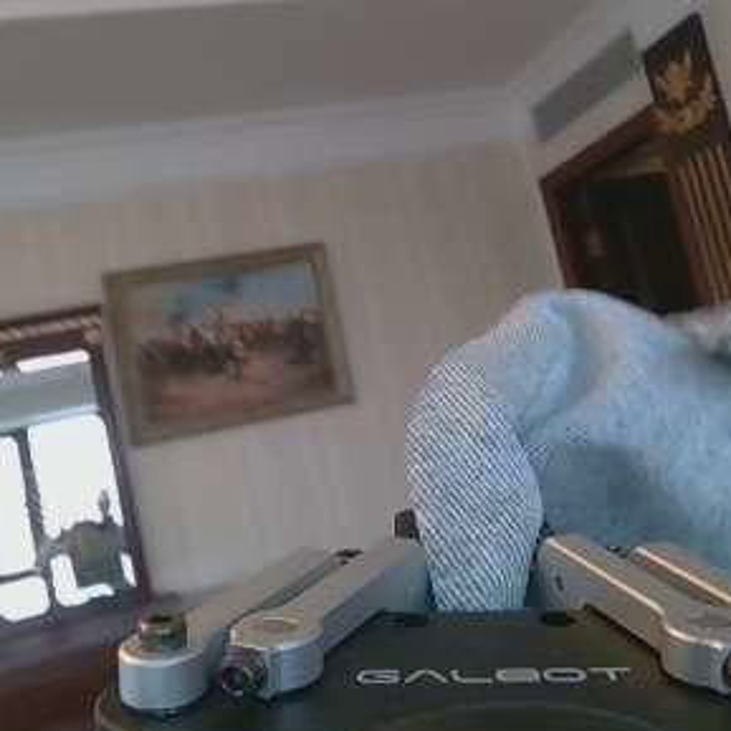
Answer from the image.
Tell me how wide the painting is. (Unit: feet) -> approximately 2.7 feet
